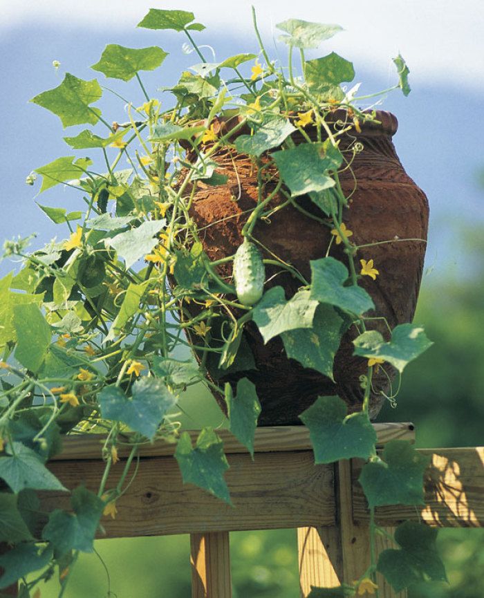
What is the direct line distance between the large green leaf at (396, 347) and the weathered wood plank at (230, 442)?
[A] 29 centimetres
[B] 20 centimetres
[C] 14 centimetres
[A] 29 centimetres

What is the direct line distance between the terracotta pot at (306, 243) and the sunlit leaf at (204, 462)?
[A] 66 centimetres
[B] 34 centimetres
[B] 34 centimetres

What is the direct line distance between point (282, 89) and point (149, 386)?
[A] 98 centimetres
[B] 46 centimetres
[B] 46 centimetres

What is the direct line distance between point (340, 482) and point (207, 280)?
[A] 63 centimetres
[B] 35 centimetres
[B] 35 centimetres

How far is the weathered wood plank at (230, 442) from where the picture was taken?
[A] 652 centimetres
[B] 158 centimetres
[C] 321 centimetres
[D] 78 centimetres
[B] 158 centimetres

Quick one: depth of the sunlit leaf at (204, 462)?
[A] 142 centimetres
[B] 78 centimetres
[A] 142 centimetres

Which is more close to camera, point (149, 386) or point (340, 482)?
[A] point (149, 386)
[B] point (340, 482)
[A] point (149, 386)

Depth of the large green leaf at (396, 347) from the viewer?
[A] 68 centimetres
[B] 33 centimetres
[C] 140 centimetres
[C] 140 centimetres

